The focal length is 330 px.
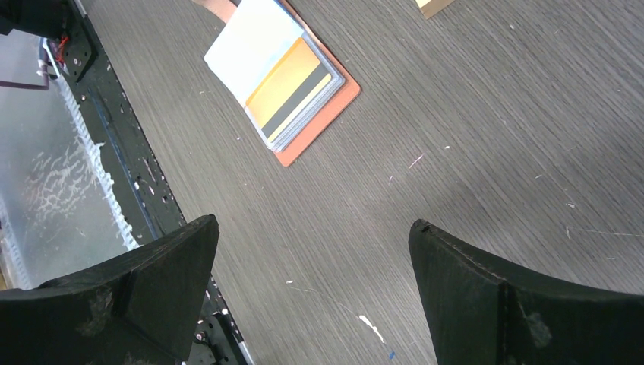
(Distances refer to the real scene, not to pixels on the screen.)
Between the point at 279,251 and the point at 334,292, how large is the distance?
0.229 feet

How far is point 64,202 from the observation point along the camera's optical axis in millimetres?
546

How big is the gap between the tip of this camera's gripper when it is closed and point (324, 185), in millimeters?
154

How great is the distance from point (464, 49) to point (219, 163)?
0.26 metres

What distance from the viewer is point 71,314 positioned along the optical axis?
0.06 meters

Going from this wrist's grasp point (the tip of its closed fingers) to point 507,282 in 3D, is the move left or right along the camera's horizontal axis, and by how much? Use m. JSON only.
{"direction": "right", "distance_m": 0.047}

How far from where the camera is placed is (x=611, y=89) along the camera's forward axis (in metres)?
0.20

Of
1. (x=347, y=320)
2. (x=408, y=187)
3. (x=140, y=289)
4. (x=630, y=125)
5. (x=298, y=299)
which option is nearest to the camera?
(x=140, y=289)

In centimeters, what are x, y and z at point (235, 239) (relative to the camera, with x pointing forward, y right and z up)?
(36.1, -9.1, -5.8)

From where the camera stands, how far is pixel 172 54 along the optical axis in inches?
15.65

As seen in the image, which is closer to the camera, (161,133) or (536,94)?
(536,94)

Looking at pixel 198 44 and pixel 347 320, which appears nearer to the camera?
pixel 347 320

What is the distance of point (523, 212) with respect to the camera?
22.4 centimetres

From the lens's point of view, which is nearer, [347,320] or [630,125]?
[630,125]

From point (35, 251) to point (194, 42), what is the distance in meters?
0.54

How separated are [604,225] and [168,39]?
0.46 m

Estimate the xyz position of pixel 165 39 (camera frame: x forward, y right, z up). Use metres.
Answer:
(0.403, -0.188, 0.181)

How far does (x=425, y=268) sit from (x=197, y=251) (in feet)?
0.29

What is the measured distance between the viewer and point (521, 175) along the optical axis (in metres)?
0.22

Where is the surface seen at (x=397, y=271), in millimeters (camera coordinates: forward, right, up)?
(272, 66, -70)

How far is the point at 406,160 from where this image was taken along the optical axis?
26.3cm

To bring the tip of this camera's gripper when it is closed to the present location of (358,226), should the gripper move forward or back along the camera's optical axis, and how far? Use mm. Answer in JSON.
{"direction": "forward", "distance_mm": 138}

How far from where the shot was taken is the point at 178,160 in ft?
1.32

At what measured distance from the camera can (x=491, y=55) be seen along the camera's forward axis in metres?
0.23

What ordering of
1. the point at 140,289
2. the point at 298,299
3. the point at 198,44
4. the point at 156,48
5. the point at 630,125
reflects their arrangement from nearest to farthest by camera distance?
the point at 140,289
the point at 630,125
the point at 298,299
the point at 198,44
the point at 156,48

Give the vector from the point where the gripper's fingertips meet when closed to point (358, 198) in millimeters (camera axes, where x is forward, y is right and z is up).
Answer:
(136, 38, 7)

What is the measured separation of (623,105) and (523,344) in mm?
207
